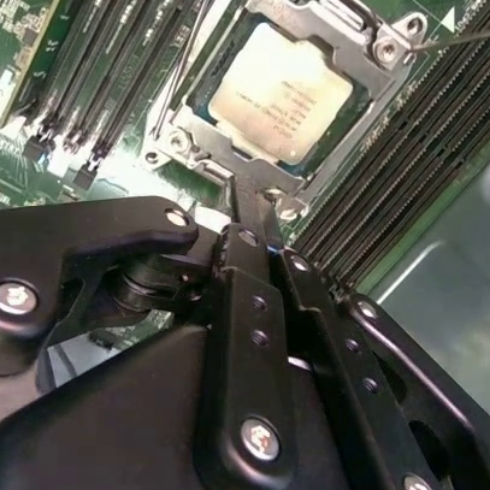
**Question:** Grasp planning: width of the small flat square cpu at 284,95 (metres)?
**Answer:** That'd be about 0.044 m.

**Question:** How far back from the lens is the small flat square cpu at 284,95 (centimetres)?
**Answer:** I'd estimate 17.7 cm.

